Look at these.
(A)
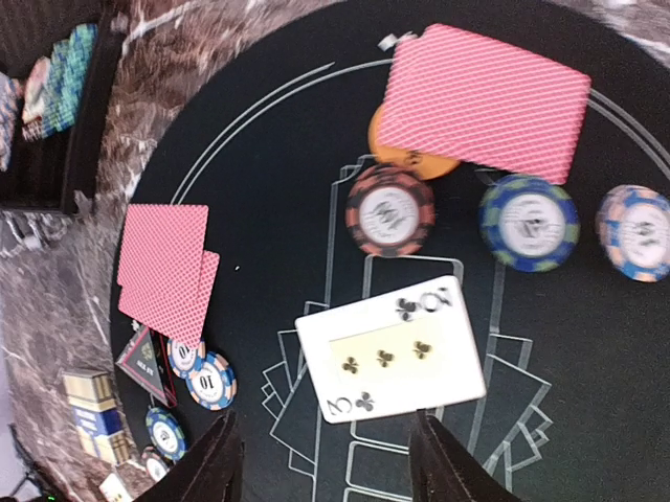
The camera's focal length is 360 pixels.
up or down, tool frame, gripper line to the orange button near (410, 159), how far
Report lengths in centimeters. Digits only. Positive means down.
-5.6
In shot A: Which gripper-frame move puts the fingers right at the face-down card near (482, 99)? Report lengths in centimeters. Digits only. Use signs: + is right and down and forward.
[+7.5, -8.8, +10.8]
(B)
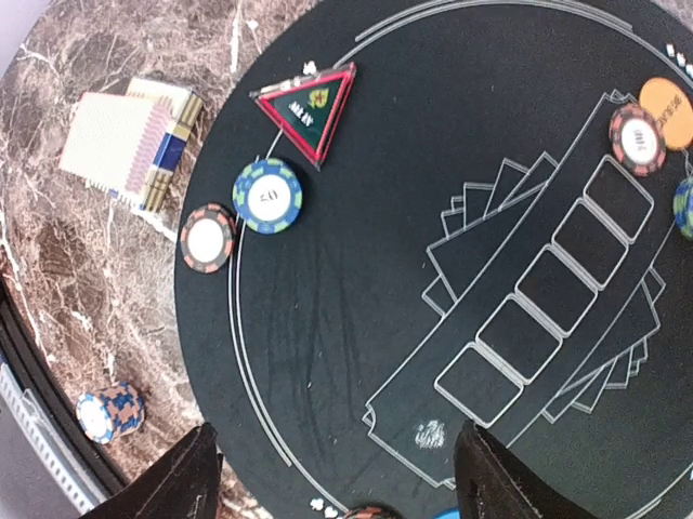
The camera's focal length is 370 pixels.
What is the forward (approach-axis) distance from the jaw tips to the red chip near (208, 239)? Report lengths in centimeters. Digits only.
14.5
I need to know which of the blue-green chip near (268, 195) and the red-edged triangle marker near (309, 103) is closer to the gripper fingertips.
blue-green chip
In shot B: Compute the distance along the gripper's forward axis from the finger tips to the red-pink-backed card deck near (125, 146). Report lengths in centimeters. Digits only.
15.9
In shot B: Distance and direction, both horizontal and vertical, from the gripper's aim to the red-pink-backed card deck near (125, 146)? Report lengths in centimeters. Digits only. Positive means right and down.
[-14.0, -6.5]
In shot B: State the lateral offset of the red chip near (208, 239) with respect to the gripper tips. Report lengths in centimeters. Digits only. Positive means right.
-8.2
